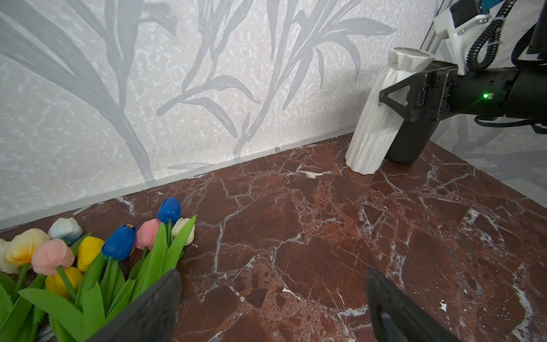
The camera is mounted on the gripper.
If the arm jogs its gripper a bit to the right in the camera image, does that move it toward or away from the white vase?
Toward
Sliding the white vase straight sideways out of the frame, which way is the longer trip, right or left?
Left
